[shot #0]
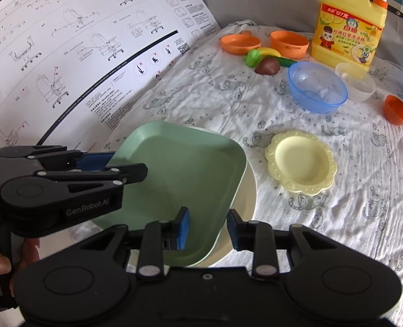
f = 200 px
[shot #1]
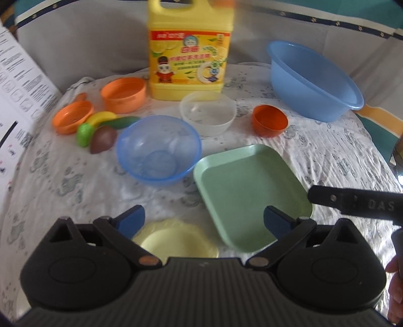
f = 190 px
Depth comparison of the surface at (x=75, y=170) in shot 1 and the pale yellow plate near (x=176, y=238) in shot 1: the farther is the surface at (x=75, y=170) in shot 1.
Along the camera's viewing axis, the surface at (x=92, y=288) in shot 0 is 4 cm out.
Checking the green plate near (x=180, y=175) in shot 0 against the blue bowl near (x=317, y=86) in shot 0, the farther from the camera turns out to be the blue bowl.
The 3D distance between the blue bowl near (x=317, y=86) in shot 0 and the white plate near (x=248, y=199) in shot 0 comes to 27 cm.
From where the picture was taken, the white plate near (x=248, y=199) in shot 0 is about 20 cm away.
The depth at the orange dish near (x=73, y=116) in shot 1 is 31 cm.
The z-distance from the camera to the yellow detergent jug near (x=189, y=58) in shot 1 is 29 cm.
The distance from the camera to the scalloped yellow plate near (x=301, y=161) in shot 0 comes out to 23 cm.
